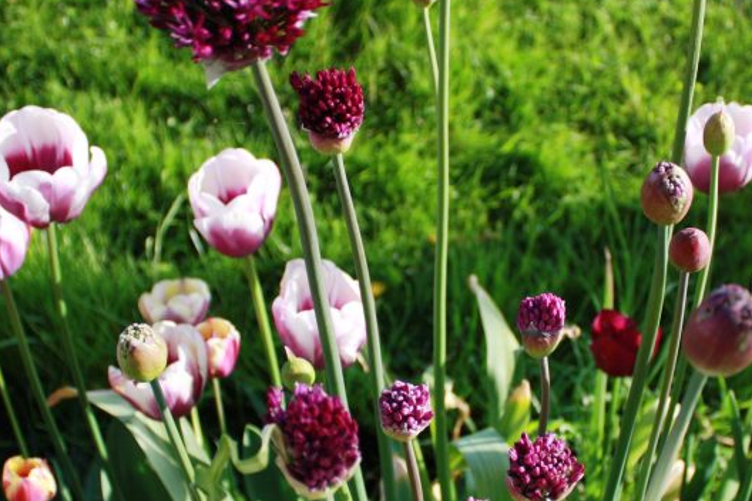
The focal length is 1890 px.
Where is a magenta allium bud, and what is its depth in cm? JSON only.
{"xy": [314, 440], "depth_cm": 73.3}
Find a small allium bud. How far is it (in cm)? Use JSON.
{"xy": [725, 332], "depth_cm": 71.3}
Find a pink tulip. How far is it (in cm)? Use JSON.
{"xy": [37, 165], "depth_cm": 97.1}
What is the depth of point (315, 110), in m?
0.798
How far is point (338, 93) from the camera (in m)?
0.800
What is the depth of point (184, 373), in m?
0.960
